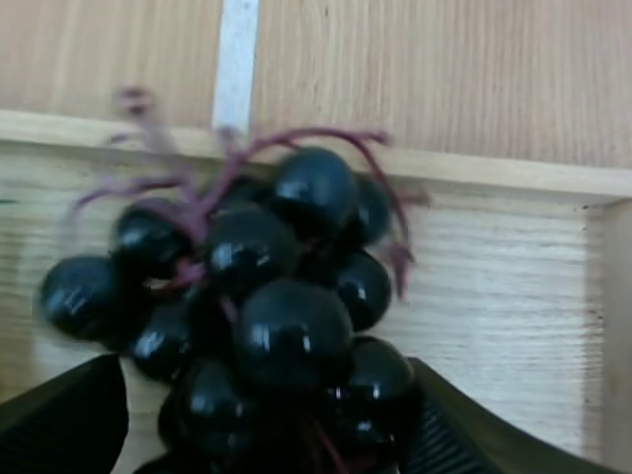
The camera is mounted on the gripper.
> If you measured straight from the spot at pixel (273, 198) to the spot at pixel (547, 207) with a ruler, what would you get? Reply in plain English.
The actual distance between the spot at pixel (273, 198) and the spot at pixel (547, 207) is close to 92 millimeters.
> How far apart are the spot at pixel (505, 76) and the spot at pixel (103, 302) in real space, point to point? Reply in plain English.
The real-world distance between the spot at pixel (505, 76) and the spot at pixel (103, 302) is approximately 141 millimeters.
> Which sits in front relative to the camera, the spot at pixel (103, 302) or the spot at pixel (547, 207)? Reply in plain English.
Depth-wise, of the spot at pixel (103, 302) and the spot at pixel (547, 207), the nearer is the spot at pixel (103, 302).
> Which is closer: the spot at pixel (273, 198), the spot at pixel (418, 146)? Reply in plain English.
Measured from the camera, the closer of the spot at pixel (273, 198) and the spot at pixel (418, 146) is the spot at pixel (273, 198).
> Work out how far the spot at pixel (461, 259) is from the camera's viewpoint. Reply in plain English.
Measured from the camera, the spot at pixel (461, 259) is 143 millimeters away.
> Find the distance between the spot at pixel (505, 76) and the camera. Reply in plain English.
Judging by eye, the spot at pixel (505, 76) is 160 millimeters from the camera.
